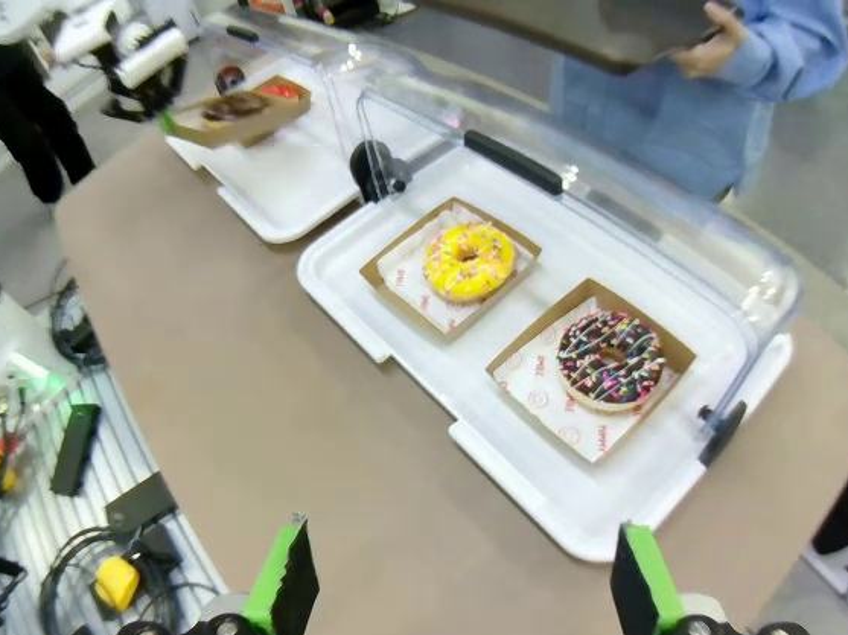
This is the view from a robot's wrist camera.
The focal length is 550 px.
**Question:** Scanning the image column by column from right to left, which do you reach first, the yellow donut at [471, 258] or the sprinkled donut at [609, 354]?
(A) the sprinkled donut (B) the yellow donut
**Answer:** (A) the sprinkled donut

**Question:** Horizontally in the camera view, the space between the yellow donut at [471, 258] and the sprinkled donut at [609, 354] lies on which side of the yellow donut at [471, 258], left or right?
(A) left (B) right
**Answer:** (B) right

